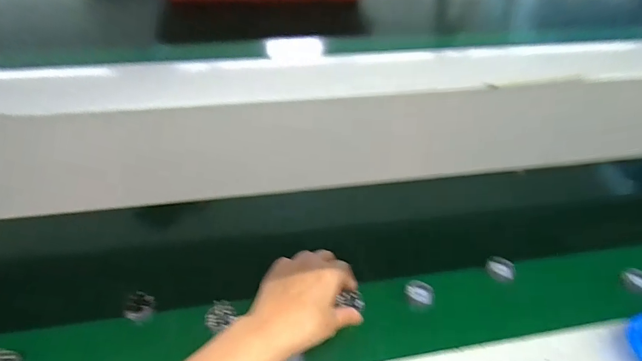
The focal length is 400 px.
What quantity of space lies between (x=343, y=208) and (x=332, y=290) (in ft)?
2.106

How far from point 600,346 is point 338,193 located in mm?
673

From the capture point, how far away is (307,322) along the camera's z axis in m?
0.347

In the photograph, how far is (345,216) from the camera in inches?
40.16

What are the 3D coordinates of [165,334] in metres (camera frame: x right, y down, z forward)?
(-0.165, 0.163, 0.423)

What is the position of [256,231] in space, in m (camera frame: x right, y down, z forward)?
(-0.163, 0.127, 1.005)

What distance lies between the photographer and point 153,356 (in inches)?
16.23

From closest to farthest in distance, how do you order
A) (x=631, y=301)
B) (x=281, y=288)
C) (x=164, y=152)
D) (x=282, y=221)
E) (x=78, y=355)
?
(x=281, y=288) < (x=78, y=355) < (x=631, y=301) < (x=164, y=152) < (x=282, y=221)

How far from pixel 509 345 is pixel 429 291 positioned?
0.307 feet

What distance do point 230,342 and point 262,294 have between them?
0.053m

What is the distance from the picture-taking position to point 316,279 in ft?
1.209

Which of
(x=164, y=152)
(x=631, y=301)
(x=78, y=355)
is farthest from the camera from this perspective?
(x=164, y=152)

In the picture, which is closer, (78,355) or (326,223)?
(78,355)

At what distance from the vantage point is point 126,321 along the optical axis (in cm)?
41.1

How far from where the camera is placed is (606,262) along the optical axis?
0.486 m

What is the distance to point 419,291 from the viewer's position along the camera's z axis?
452mm

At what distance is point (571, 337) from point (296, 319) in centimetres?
28.5

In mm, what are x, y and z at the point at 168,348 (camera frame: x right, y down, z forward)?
(-159, 176, 419)

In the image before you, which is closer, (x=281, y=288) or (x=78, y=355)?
(x=281, y=288)

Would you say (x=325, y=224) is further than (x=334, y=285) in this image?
Yes

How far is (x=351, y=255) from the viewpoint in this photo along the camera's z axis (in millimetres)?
1026

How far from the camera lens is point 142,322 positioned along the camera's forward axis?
417 mm

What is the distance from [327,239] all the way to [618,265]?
64.9 centimetres
